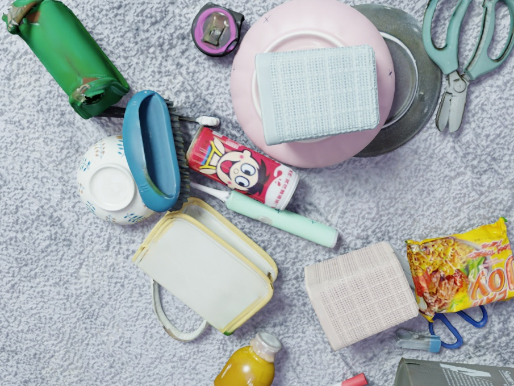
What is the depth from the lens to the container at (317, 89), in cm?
52.6
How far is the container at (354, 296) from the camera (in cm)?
63.7
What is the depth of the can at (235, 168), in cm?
62.8
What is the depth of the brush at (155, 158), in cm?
58.3
